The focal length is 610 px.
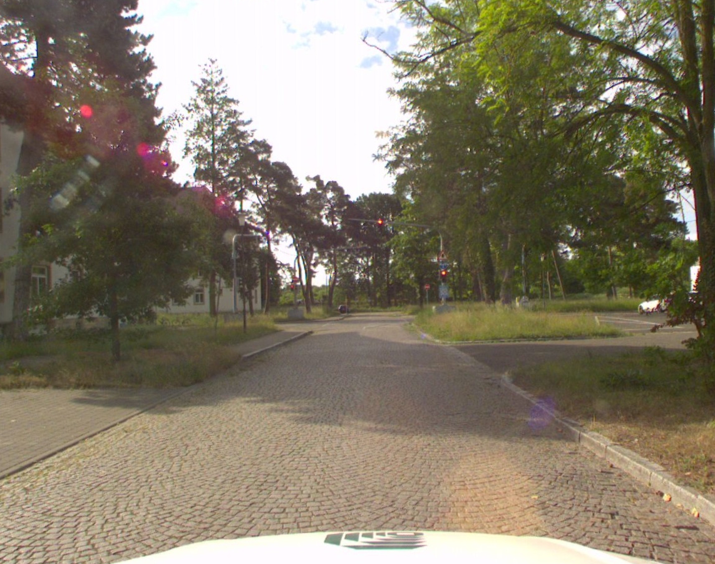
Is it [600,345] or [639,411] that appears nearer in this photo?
[639,411]

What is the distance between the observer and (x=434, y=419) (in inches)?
306

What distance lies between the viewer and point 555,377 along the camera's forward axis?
31.1ft

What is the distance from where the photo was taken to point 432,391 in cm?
1035

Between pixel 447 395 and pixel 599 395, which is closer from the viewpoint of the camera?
pixel 599 395

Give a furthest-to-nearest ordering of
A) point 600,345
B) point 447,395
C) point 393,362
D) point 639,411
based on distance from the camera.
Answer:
point 600,345
point 393,362
point 447,395
point 639,411

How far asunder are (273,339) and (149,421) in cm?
1747

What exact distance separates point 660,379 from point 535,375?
6.97 ft

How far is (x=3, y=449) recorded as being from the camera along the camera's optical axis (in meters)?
7.41

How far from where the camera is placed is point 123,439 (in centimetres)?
757

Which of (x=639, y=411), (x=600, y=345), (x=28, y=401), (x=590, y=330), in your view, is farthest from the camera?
(x=590, y=330)

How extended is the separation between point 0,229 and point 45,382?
21.7 metres

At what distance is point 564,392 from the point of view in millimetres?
8456

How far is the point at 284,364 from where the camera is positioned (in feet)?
52.5

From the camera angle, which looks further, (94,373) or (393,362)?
(393,362)

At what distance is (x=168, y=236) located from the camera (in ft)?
49.9

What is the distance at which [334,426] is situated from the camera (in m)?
7.54

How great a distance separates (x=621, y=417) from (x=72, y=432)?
711 centimetres

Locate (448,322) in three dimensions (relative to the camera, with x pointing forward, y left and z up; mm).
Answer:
(25138, -3782, -1682)

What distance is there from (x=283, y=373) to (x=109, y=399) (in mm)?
3984

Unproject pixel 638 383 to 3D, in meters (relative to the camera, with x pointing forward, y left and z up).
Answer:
(8.33, -3.90, -1.40)

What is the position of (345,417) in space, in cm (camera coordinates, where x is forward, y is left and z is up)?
(800, 16, -179)

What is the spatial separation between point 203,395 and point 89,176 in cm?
639
